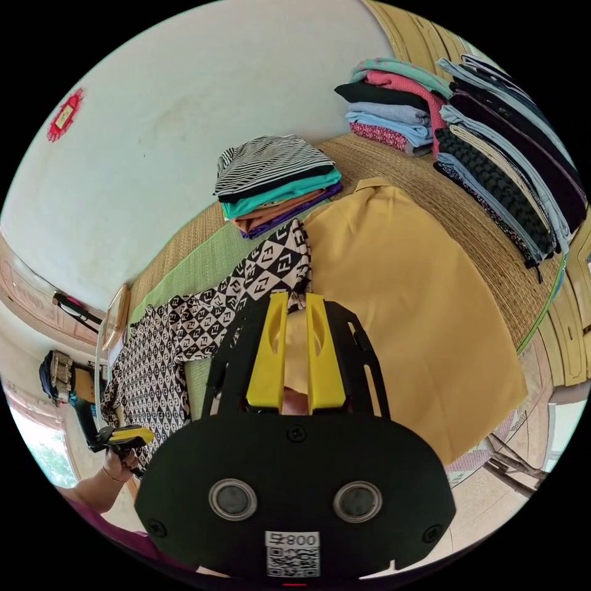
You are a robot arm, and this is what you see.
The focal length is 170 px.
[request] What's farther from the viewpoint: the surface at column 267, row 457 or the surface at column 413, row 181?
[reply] The surface at column 413, row 181.
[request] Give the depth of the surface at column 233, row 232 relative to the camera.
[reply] 63.1 centimetres.
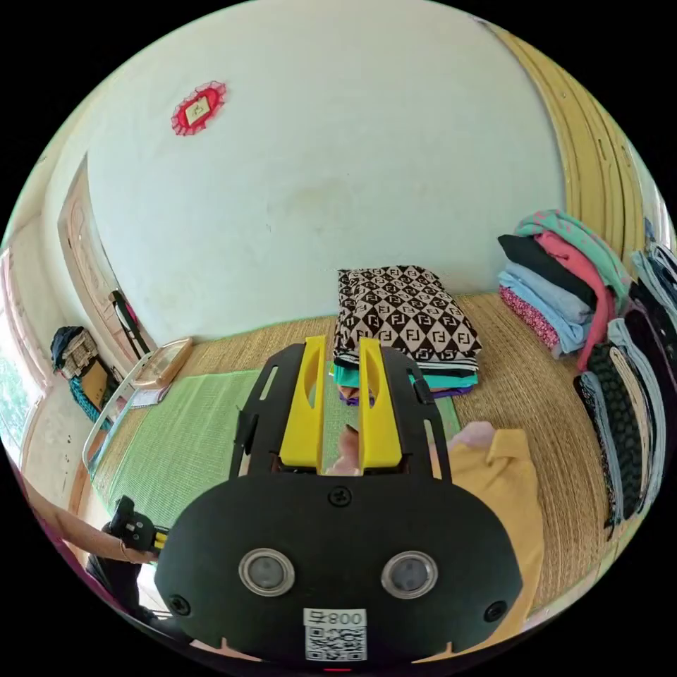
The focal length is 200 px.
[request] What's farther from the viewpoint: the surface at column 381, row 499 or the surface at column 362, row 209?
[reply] The surface at column 362, row 209.
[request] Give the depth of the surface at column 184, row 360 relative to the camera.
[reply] 99.7 centimetres.
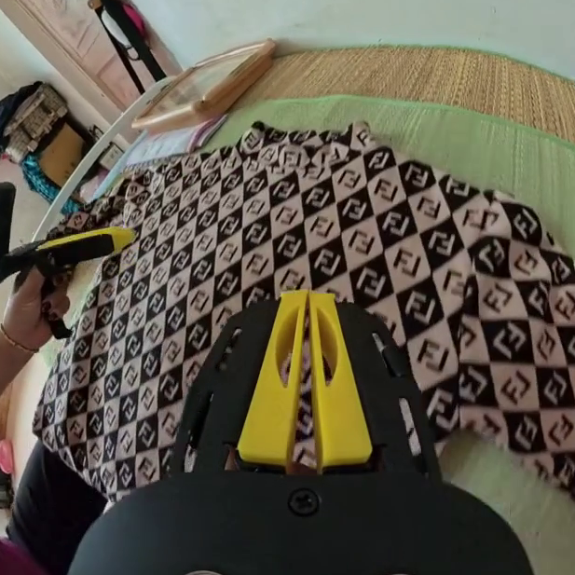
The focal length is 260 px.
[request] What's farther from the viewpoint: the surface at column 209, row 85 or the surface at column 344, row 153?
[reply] The surface at column 209, row 85.
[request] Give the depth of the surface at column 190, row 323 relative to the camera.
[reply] 35.7 centimetres.
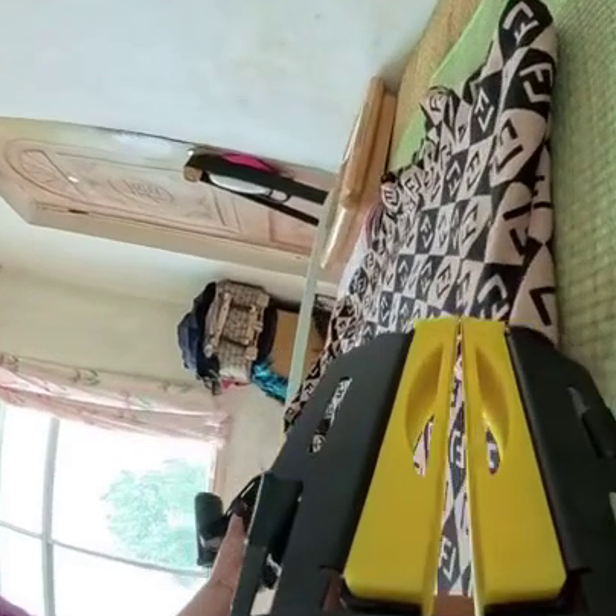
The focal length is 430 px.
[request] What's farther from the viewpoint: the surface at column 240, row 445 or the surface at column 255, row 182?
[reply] The surface at column 240, row 445.
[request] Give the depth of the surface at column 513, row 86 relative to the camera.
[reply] 24.6 centimetres.
